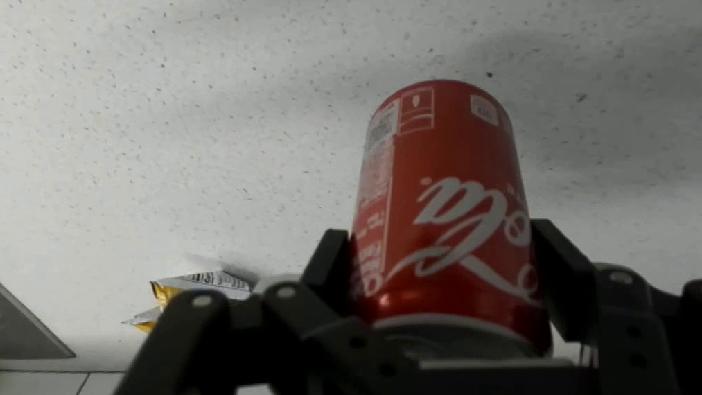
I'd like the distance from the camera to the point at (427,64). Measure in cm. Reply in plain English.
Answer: From where the picture was taken, the point at (427,64) is about 30.4 cm away.
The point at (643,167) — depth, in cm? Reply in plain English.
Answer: The distance from the camera to the point at (643,167) is 32.8 cm.
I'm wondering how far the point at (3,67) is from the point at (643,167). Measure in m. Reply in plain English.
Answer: distance from the point at (643,167) to the point at (3,67) is roughly 0.440 m
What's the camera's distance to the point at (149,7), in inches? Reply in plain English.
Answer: The estimated depth of the point at (149,7) from the camera is 12.2 in.
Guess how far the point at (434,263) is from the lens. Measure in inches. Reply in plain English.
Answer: From the lens, the point at (434,263) is about 5.0 in away.
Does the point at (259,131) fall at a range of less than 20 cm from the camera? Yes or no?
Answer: no
